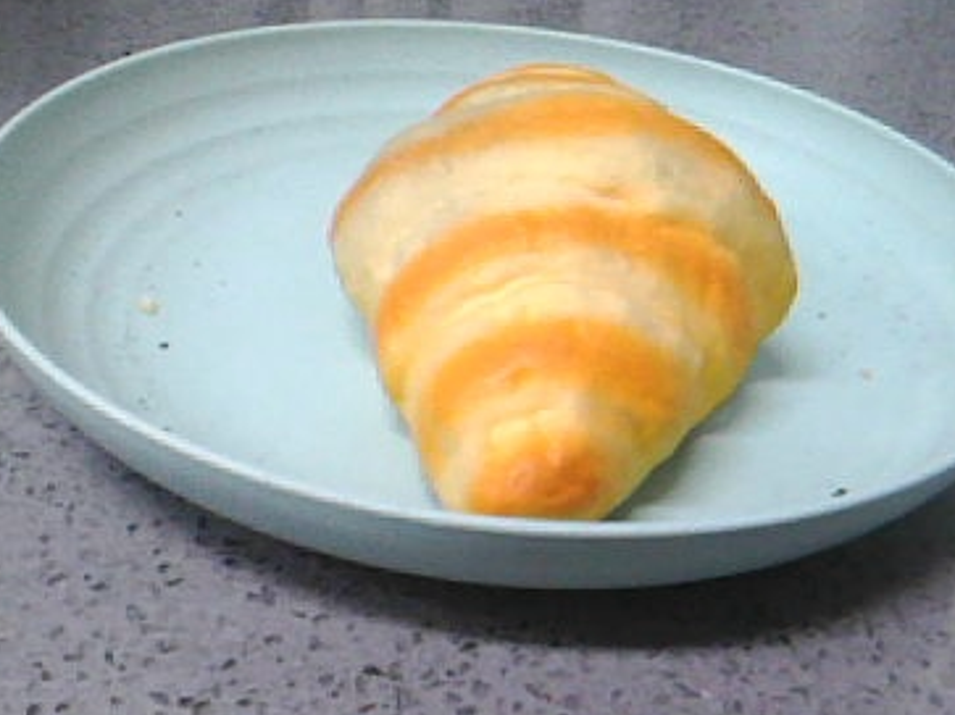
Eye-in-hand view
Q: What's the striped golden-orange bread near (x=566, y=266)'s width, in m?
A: 0.076 m.
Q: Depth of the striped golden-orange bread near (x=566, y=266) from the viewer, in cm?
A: 20.6 cm.
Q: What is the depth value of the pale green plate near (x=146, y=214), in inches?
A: 10.8 in.
